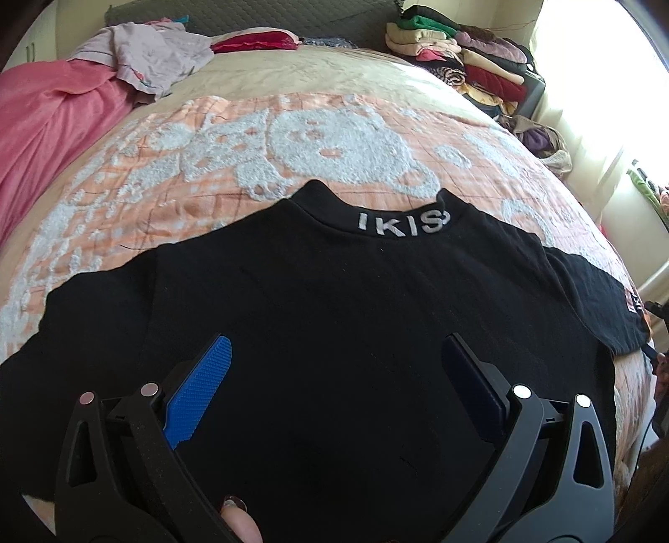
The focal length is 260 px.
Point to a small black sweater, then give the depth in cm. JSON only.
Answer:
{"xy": [335, 301], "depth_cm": 14.9}

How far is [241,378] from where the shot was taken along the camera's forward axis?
0.378 ft

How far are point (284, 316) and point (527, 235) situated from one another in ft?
0.837

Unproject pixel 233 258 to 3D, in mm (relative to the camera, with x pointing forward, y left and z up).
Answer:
(155, 64, 5)

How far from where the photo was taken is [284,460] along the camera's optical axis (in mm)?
95

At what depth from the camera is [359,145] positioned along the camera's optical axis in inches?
11.74

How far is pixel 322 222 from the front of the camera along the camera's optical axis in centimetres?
17.8

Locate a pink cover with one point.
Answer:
(50, 117)

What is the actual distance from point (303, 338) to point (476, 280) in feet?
0.441

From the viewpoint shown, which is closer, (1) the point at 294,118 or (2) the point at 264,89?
(1) the point at 294,118

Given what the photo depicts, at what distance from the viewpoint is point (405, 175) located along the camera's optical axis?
27.1 cm

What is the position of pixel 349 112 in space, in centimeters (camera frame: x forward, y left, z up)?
(36.8, -2.5, 25.3)

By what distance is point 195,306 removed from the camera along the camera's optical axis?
132 millimetres

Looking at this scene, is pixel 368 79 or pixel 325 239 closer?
pixel 325 239

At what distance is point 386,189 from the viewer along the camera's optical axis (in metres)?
0.246

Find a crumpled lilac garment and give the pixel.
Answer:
(155, 54)

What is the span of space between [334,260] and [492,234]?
0.517ft

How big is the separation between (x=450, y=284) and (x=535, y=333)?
91 mm

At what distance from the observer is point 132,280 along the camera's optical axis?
0.133 metres

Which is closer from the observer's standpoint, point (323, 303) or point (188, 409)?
point (188, 409)
